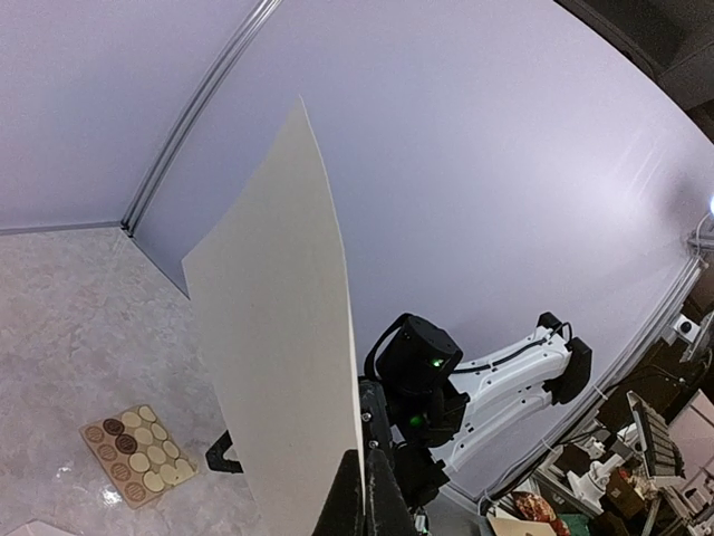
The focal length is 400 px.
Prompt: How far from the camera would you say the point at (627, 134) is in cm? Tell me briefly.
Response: 60.2 centimetres, roughly.

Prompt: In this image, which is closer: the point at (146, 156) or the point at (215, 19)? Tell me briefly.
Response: The point at (215, 19).

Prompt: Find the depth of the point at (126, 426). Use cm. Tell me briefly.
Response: About 39.7 centimetres.

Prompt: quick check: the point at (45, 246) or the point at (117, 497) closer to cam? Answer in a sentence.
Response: It's the point at (117, 497).

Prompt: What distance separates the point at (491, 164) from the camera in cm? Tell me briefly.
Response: Roughly 66.8 centimetres from the viewpoint.

